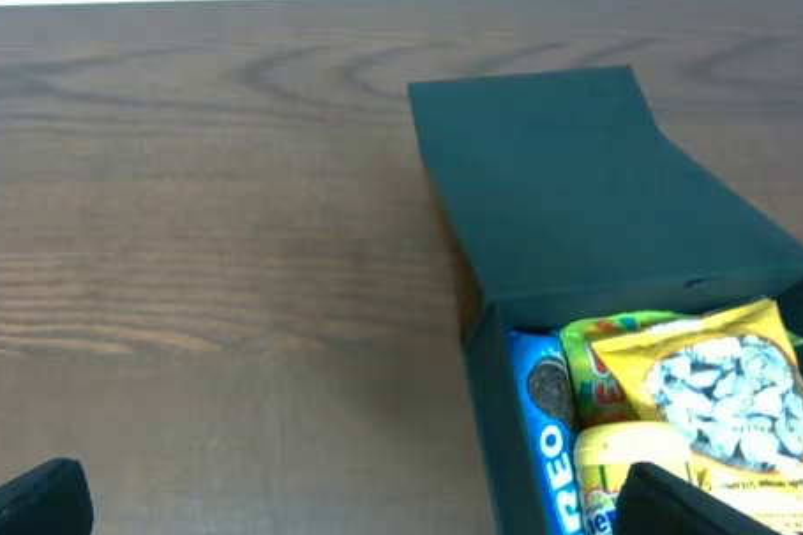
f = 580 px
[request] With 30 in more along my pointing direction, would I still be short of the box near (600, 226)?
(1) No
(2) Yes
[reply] 1
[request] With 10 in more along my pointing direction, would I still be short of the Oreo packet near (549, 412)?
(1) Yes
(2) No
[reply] 2
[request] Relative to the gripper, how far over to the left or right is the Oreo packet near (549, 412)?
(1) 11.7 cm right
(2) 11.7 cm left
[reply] 1
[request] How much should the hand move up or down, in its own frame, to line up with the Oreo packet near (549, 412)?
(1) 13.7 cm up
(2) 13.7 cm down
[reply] 2
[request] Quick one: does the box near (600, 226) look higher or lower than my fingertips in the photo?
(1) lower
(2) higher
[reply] 2
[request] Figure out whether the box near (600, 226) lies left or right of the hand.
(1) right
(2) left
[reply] 1
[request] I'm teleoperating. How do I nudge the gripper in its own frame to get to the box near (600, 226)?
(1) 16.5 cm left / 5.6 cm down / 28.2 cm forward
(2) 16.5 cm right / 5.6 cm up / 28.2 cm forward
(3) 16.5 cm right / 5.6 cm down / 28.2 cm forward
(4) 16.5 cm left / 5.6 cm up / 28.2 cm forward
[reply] 3
